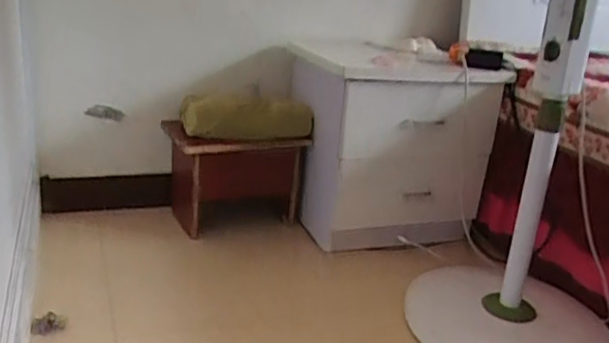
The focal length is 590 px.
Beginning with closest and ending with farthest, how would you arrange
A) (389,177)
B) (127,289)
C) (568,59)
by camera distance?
(568,59), (127,289), (389,177)

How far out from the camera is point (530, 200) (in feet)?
3.73

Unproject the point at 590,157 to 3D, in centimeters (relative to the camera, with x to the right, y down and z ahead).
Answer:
(58.9, -3.0, 120.7)

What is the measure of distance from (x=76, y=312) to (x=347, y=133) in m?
0.68

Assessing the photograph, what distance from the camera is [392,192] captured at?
147.4 cm

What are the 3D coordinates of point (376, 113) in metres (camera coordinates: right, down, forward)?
(0.162, -0.130, 1.313)

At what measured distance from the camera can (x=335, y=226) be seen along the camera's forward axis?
1.46 metres

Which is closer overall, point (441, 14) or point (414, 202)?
point (414, 202)

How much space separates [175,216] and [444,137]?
0.75 meters

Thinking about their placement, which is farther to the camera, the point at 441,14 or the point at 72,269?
the point at 441,14

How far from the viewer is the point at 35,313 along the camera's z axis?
1.12 metres

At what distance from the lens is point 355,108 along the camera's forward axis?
1287 millimetres

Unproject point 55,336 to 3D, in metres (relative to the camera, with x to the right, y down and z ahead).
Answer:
(-0.463, 0.307, 1.091)

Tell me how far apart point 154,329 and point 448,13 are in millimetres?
1211

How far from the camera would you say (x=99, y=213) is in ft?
5.27

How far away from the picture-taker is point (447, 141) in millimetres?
1456

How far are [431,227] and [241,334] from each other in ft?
2.01

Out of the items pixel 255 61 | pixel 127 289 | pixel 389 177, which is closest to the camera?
pixel 127 289

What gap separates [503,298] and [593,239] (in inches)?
8.28

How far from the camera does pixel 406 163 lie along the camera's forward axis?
144.5 cm

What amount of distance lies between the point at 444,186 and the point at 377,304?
0.40 meters

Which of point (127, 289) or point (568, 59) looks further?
point (127, 289)

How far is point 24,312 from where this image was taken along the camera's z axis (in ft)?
3.56
